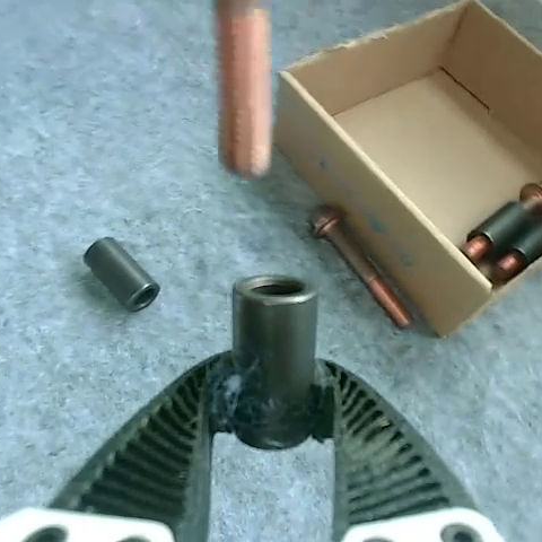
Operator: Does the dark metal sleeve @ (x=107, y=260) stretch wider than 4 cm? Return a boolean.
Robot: False
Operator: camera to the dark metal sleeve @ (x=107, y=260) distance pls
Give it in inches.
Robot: 9.2 in
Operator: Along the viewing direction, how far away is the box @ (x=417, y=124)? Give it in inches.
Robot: 12.9 in
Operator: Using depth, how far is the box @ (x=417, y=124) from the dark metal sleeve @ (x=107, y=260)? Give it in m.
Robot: 0.208 m
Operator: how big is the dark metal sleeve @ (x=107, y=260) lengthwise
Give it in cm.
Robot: 3.7 cm
